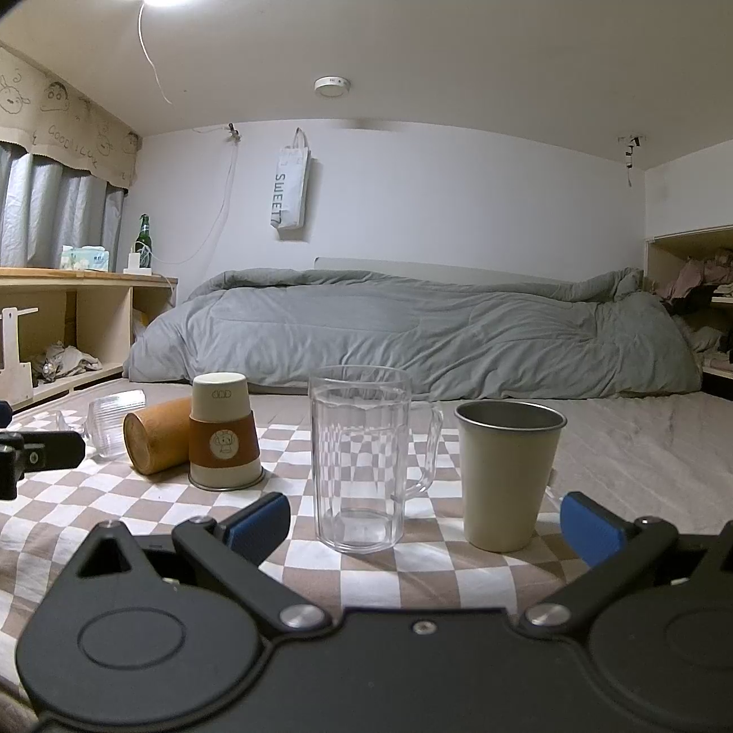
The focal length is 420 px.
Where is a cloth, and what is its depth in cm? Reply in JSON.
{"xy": [138, 519], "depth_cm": 27.5}
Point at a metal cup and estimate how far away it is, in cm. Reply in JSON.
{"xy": [504, 474], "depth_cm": 27.4}
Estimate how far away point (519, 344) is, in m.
1.229
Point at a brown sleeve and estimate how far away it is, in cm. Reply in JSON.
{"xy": [225, 432], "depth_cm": 35.4}
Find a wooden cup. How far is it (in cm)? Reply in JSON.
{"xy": [155, 435], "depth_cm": 34.5}
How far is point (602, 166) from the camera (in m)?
1.482
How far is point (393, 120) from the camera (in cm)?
134.6
